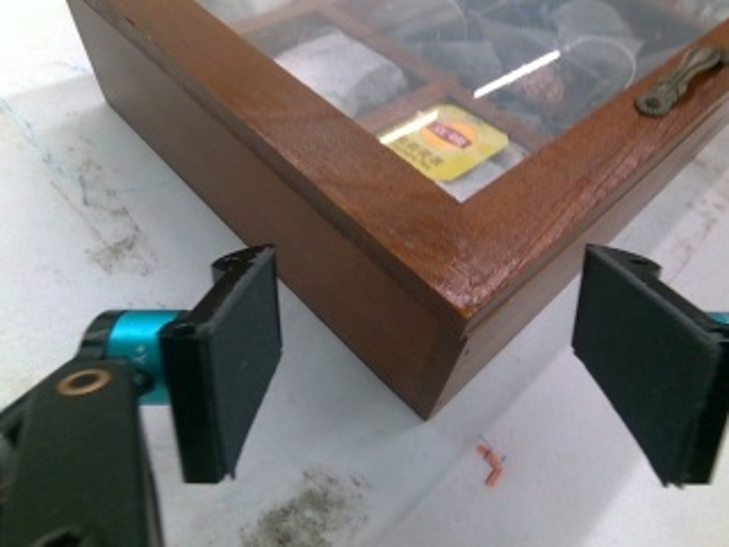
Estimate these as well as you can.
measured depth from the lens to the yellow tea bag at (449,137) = 14.5cm
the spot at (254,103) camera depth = 13.3cm
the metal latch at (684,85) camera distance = 15.5cm
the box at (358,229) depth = 11.2cm
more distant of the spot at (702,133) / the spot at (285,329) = the spot at (702,133)
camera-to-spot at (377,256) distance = 11.2cm
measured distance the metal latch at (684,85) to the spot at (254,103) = 13.6cm
